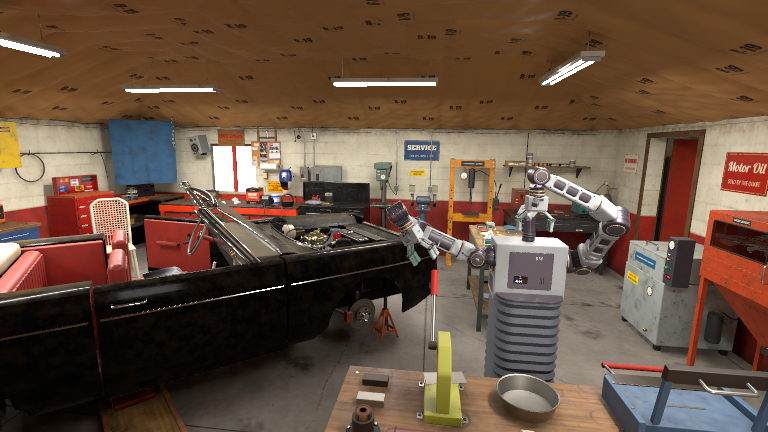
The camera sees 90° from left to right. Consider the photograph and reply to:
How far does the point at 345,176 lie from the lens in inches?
267.12

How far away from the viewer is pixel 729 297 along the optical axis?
3029mm

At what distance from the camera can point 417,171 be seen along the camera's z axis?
21.681 feet

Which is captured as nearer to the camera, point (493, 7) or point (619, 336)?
point (493, 7)

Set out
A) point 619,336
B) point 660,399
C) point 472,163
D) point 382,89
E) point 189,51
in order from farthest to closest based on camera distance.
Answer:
1. point 472,163
2. point 382,89
3. point 189,51
4. point 619,336
5. point 660,399

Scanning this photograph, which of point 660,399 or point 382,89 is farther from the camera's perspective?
point 382,89

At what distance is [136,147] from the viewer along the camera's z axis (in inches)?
250.91

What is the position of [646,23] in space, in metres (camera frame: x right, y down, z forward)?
(1.802, -1.321, 2.642)

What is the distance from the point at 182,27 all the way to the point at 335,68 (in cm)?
177.3

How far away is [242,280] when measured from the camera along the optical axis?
8.579 feet

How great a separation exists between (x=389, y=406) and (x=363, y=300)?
188.4 centimetres

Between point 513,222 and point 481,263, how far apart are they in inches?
166.41

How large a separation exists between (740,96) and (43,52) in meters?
5.67

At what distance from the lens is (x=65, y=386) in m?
2.18

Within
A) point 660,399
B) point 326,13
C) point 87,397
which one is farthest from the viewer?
point 326,13

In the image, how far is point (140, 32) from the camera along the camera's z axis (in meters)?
3.62

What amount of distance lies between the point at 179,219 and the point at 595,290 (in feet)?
17.49

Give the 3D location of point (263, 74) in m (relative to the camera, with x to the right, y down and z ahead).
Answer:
(-1.573, -1.847, 5.024)

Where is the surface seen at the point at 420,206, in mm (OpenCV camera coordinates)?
(591, -154, 6230)

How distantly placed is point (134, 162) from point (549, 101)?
6545mm

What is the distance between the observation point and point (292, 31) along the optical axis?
138.69 inches

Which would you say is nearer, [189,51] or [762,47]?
[762,47]

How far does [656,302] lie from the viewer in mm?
3652
